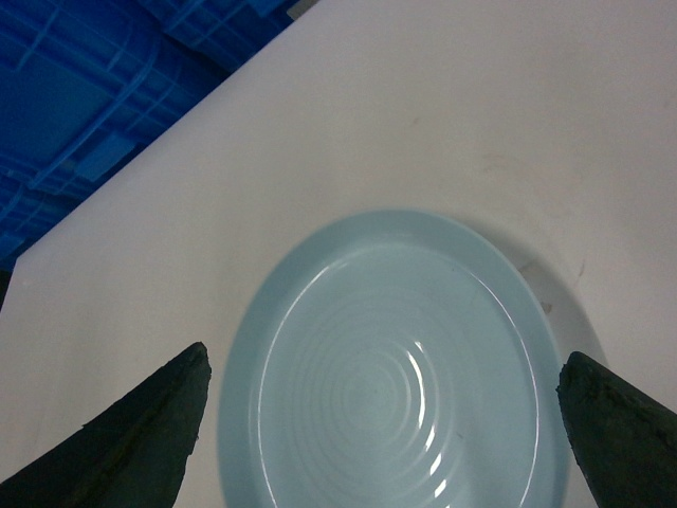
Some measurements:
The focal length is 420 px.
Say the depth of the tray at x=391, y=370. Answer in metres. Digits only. 0.202
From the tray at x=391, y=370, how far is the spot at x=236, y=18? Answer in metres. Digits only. 0.367
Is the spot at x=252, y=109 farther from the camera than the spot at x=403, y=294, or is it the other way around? spot at x=252, y=109
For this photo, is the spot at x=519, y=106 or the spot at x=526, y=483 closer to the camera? spot at x=526, y=483
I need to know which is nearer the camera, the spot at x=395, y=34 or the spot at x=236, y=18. spot at x=395, y=34
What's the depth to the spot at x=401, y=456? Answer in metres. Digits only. 0.186
